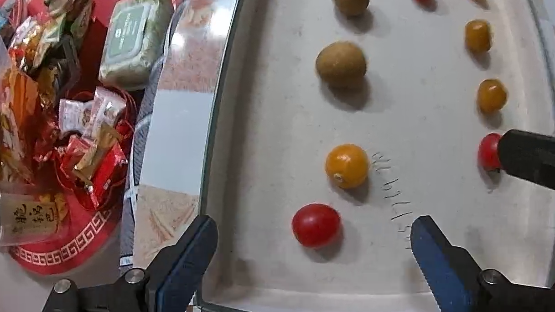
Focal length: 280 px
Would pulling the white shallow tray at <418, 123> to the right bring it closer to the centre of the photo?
no
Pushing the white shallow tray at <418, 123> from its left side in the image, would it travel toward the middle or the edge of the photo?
the edge
